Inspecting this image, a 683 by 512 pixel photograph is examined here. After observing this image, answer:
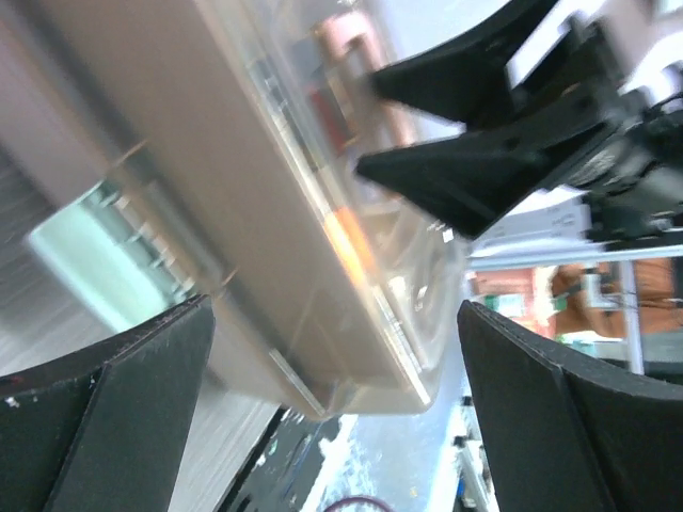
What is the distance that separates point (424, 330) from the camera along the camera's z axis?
319mm

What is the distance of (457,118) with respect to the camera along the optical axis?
290 mm

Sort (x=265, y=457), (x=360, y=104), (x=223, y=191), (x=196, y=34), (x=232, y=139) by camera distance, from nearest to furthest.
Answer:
(x=196, y=34)
(x=232, y=139)
(x=223, y=191)
(x=360, y=104)
(x=265, y=457)

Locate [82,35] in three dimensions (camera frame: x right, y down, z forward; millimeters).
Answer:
(-129, -111, 206)

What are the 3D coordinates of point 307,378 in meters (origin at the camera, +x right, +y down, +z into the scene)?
(-0.028, 0.097, 0.339)

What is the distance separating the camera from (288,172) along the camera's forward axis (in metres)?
0.223

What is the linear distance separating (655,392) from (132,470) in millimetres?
104

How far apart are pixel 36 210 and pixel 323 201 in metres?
0.207

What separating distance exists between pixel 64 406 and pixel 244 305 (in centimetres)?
22.1

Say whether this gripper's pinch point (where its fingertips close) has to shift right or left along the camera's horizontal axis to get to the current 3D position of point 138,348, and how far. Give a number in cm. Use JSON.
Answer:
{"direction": "left", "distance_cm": 4.4}

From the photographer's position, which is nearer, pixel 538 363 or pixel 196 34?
pixel 538 363

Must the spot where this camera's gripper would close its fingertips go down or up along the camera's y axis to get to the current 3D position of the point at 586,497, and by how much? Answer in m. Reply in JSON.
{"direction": "down", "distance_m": 0.027}

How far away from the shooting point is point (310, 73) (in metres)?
0.238

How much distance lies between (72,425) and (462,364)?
108.2 cm

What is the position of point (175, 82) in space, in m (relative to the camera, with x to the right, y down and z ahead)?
(-0.084, -0.088, 0.209)

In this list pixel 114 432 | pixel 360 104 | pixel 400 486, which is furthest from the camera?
pixel 400 486

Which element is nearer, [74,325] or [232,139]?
[232,139]

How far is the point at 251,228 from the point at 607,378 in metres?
0.211

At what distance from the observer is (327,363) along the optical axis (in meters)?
0.324

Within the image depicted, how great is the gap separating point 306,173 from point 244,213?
0.160 ft

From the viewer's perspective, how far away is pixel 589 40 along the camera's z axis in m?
0.208

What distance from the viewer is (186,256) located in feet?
0.841

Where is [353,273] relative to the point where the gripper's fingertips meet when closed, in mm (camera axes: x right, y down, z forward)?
(10, -7, 111)

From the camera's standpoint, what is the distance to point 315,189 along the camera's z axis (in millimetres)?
235

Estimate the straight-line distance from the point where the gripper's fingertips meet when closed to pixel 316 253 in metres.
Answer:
0.107

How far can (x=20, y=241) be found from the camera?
0.914 ft

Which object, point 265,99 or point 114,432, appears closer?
point 114,432
